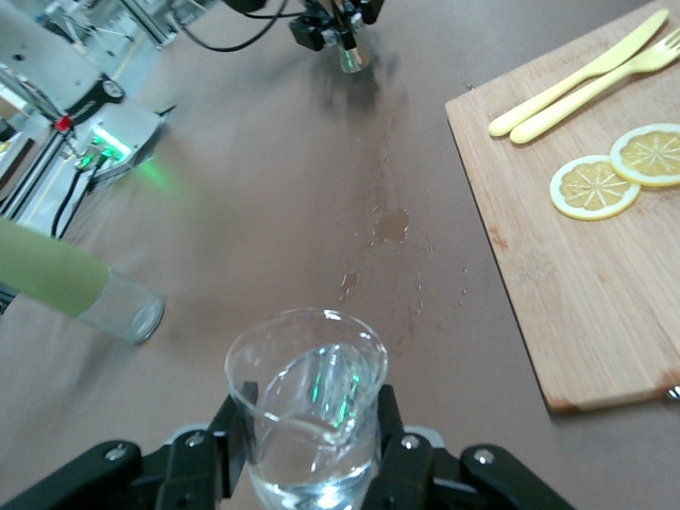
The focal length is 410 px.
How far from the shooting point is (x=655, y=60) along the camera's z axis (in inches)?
12.98

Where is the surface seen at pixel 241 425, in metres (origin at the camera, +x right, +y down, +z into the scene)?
(-0.035, 0.058, 0.140)

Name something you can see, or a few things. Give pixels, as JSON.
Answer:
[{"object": "beaker", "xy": [308, 410]}]

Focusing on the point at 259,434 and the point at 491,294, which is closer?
the point at 259,434

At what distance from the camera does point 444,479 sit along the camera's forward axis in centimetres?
10.6

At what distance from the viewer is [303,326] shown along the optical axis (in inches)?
10.39

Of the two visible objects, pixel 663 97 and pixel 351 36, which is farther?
pixel 351 36

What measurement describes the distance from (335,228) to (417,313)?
0.496ft

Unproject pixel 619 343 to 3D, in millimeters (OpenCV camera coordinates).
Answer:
(165, 52, 243)

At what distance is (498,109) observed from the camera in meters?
0.397

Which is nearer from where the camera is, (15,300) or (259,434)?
(259,434)

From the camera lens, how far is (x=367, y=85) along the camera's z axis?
0.582m

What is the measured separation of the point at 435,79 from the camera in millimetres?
506

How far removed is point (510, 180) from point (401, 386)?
0.193 meters

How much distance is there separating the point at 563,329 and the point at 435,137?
0.260 metres

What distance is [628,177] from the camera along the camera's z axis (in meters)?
0.288

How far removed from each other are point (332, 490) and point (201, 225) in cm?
51.8

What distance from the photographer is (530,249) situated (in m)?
0.304
